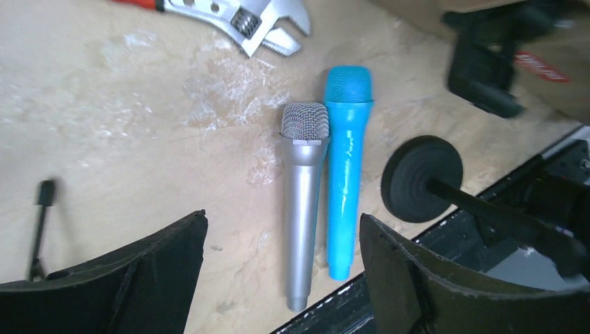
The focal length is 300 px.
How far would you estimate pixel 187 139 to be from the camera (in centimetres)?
27.9

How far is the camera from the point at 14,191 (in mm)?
251

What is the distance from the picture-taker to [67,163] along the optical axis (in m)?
0.257

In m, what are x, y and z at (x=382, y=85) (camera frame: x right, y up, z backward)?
(0.089, 0.090, -0.320)

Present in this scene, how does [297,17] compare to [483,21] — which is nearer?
[483,21]

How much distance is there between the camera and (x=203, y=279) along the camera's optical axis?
0.324m

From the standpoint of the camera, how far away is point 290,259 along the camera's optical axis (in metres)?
0.318

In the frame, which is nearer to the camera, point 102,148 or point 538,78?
point 102,148

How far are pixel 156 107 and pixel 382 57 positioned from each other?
0.227 m

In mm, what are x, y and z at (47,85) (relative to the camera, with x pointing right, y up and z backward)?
(-202, 68, -237)

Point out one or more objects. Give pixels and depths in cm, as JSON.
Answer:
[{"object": "steel wrench", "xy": [243, 20], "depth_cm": 25.4}, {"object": "blue microphone", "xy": [346, 175], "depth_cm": 30.0}, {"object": "silver microphone", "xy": [303, 202], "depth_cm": 29.5}]

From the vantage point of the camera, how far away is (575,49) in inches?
8.80

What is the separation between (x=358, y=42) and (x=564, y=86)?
224 mm

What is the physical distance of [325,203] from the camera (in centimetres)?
33.7

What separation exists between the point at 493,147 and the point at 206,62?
366 millimetres

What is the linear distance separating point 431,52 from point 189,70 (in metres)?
0.252

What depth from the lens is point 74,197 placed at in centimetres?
26.6

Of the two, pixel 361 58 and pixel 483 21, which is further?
pixel 361 58
